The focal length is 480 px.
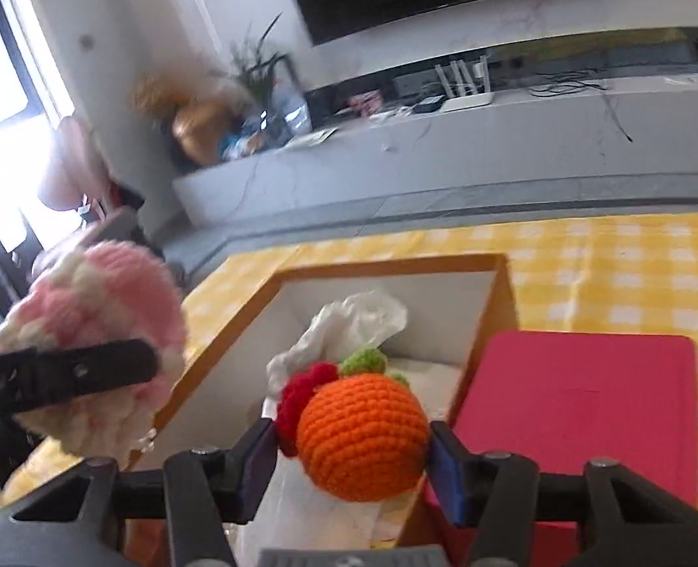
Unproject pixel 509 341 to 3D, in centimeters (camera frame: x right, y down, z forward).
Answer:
(9.4, 3.3, 27.2)

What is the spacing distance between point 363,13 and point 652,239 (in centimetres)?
153.0

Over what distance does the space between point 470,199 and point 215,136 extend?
1268 mm

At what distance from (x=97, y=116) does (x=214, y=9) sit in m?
0.811

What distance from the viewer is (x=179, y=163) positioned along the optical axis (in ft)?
7.731

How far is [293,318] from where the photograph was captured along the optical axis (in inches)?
17.07

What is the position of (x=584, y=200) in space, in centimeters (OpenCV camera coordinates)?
(72.9, -26.8, 137.6)

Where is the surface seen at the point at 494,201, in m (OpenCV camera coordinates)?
(0.486, -0.280, 1.570)

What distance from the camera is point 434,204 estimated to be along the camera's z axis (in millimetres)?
1699

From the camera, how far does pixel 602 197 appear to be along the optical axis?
1349 mm

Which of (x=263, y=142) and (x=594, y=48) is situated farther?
(x=263, y=142)

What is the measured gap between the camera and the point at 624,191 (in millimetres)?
1334

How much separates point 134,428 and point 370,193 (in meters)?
1.804

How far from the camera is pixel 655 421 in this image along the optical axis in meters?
0.191

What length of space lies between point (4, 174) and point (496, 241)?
3.215 m

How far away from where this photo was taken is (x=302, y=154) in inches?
77.28

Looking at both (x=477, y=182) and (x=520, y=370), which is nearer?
(x=520, y=370)

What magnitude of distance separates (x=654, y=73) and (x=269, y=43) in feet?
5.148

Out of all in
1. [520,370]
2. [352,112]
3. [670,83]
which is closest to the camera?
[520,370]

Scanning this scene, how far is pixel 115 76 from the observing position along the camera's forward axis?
86.72 inches

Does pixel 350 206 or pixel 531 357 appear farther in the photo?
pixel 350 206

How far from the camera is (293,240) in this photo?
6.205 ft

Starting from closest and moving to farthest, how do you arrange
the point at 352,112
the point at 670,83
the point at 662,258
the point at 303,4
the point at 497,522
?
the point at 497,522
the point at 662,258
the point at 670,83
the point at 303,4
the point at 352,112
